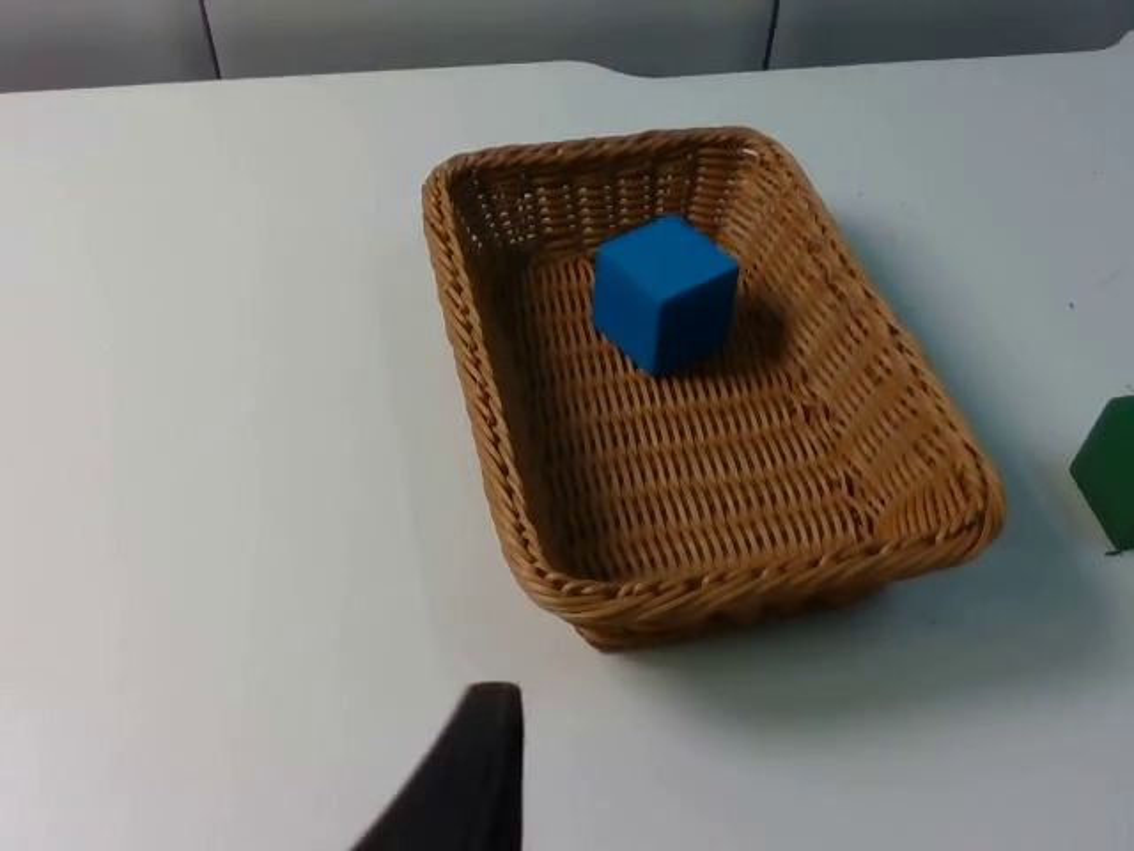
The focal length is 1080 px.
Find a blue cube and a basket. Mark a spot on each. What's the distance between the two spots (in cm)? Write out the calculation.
Blue cube: at (663, 279), depth ≈ 51.7 cm
Basket: at (805, 470), depth ≈ 51.1 cm
Difference across the image ≈ 11.2 cm
Depth difference = 51.7 − 51.1 = 0.6 cm
Total distance = √(difference across the image² + depth difference²) = √(11.2² + 0.6²) = 11.2 cm
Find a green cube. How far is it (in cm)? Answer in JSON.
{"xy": [1104, 461], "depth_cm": 49.7}
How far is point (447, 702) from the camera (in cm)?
43.6
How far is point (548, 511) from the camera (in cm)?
48.8
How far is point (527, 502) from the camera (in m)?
0.427
